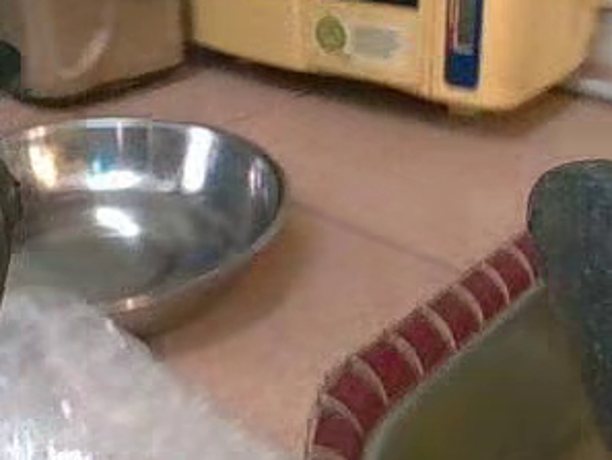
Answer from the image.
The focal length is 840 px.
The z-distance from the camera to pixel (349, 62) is 429mm.
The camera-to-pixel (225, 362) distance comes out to 271mm.
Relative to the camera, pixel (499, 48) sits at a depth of 386mm.
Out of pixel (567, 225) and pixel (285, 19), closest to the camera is pixel (567, 225).
